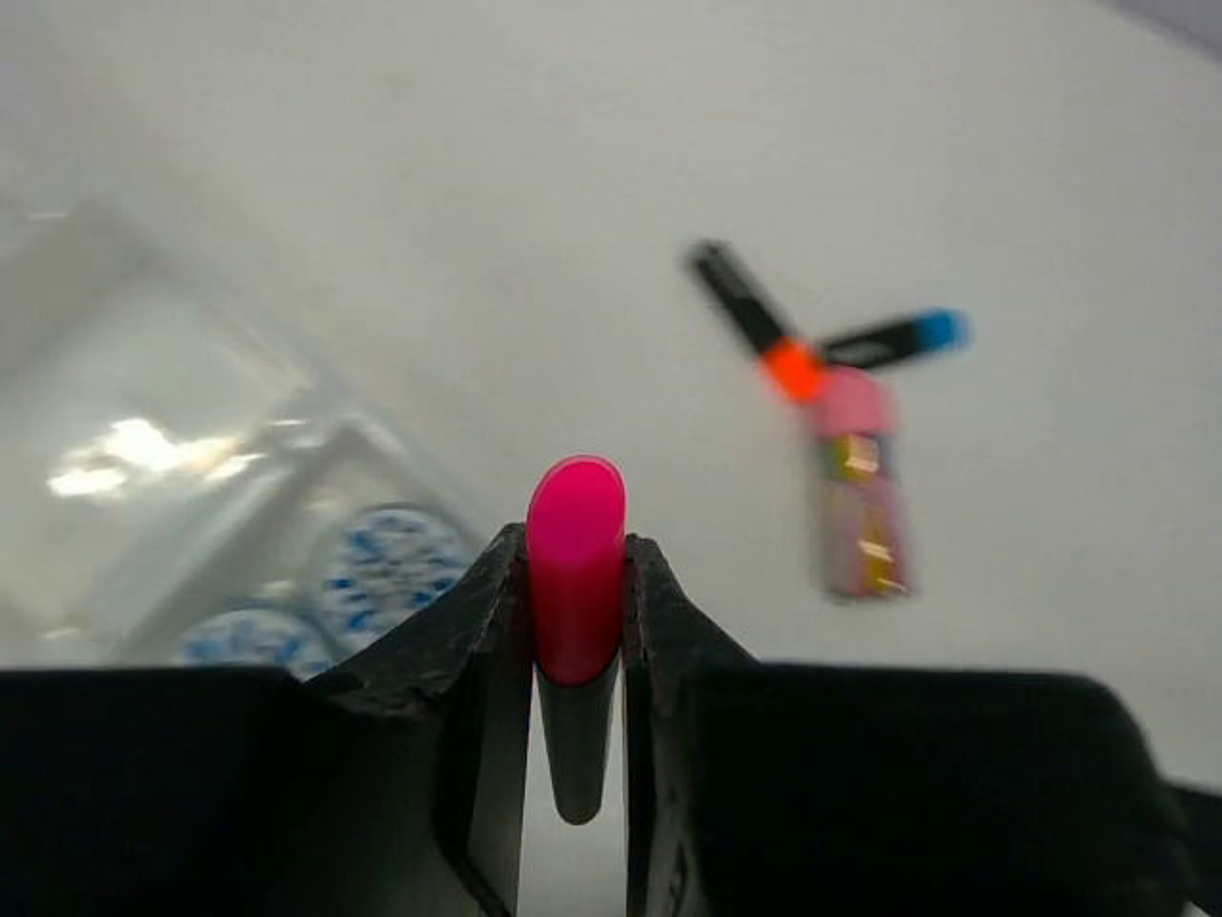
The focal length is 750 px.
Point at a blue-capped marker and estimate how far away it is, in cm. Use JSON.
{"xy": [940, 329], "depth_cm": 47.3}
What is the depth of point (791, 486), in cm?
44.0
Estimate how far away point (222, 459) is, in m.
0.342
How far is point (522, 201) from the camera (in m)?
0.406
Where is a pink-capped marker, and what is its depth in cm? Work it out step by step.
Location: (854, 411)
Opposite edges: (848, 370), (868, 596)
Size in pixels = √((868 - 848)² + (596 - 370)²) = 227 px
Actual size ≈ 12.7 cm
Depth = focal length · actual size / size in pixels = 750 · 12.7 / 227 = 42.0 cm
